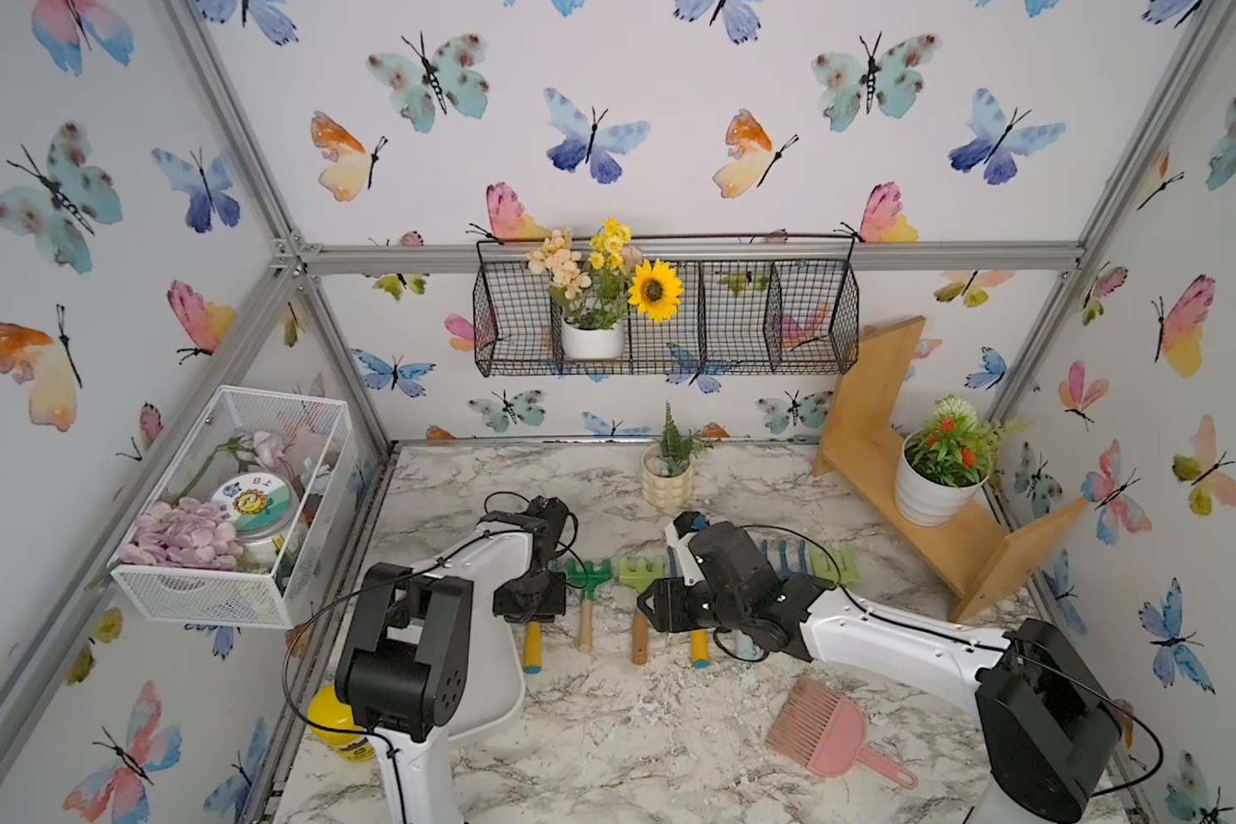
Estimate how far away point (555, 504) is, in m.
0.853
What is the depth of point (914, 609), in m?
1.008
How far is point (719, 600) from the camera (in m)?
0.727
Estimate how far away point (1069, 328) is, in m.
1.025
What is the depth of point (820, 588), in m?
0.639
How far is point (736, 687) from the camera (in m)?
0.924
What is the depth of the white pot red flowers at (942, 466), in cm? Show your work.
Actual size ≈ 18.3 cm
Endpoints: (906, 518), (977, 414)
Size in the image = sqrt((977 - 906)^2 + (518 - 414)^2) = 126 px
Focal length ≈ 630 px
Distance from the camera = focal length * actual size / size in the image = 630 * 18.3 / 126 = 91.5 cm
